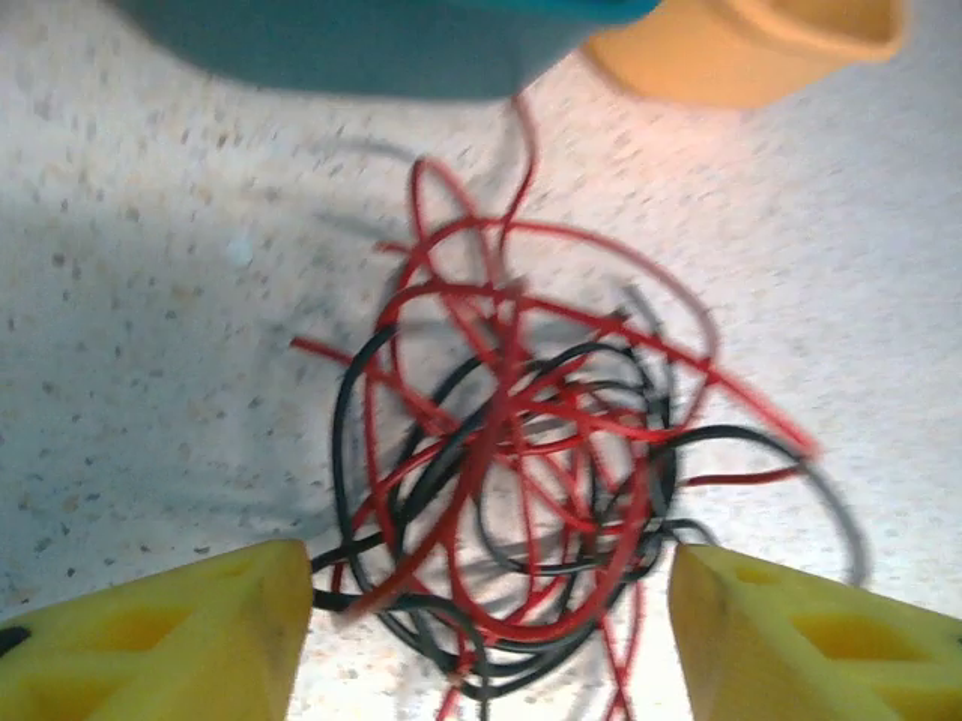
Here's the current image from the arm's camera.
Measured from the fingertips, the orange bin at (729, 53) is 21.2 centimeters away.
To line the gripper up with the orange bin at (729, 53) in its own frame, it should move 8.7 centimeters to the right and 7.6 centimeters up.
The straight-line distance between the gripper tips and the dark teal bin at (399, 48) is 12.8 centimeters.
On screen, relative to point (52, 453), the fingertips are lower.
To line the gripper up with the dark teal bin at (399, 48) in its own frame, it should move 2.4 centimeters to the left and 7.6 centimeters up.
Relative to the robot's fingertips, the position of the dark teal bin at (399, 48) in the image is higher.
